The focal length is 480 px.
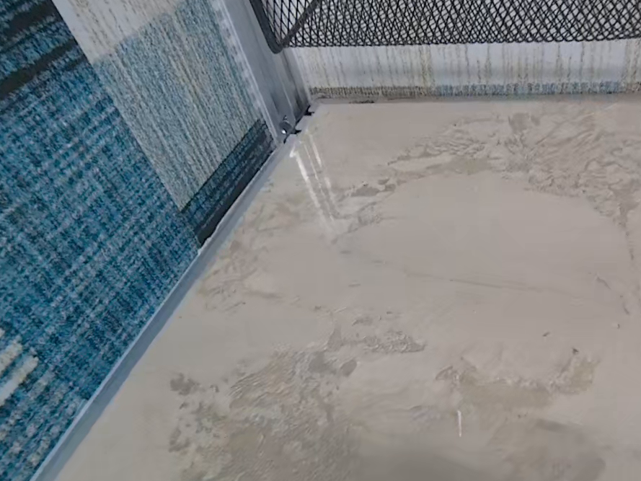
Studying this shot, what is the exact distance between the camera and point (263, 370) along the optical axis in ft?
0.854

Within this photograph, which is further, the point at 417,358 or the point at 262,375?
the point at 262,375

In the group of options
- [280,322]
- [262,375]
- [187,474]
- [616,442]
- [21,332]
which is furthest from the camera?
[21,332]

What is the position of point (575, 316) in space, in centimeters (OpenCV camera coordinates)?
(12.5, 3.5, 21.7)

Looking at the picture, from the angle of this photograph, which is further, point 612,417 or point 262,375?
point 262,375

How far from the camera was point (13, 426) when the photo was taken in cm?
31.7

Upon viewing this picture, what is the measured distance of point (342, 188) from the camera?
1.168ft

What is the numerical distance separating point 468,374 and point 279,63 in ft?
1.149

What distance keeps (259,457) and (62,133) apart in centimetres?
22.7

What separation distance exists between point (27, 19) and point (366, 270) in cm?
22.7

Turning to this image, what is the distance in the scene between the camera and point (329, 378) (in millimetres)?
242

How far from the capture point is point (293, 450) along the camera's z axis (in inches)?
8.68

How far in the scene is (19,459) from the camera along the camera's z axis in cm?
31.9

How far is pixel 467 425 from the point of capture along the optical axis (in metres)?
0.198

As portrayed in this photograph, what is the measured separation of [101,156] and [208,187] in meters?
0.098

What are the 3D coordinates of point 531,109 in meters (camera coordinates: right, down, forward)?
(0.161, -0.094, 0.357)

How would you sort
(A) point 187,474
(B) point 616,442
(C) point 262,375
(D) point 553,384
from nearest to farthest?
(B) point 616,442
(D) point 553,384
(A) point 187,474
(C) point 262,375

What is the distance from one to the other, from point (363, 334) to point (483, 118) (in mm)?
204

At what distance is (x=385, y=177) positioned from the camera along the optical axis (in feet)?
1.149

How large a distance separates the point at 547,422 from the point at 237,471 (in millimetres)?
139

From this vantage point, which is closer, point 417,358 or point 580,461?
point 580,461

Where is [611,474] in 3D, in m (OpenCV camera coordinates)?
(0.112, 0.085, 0.162)

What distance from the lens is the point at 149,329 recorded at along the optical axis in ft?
1.062
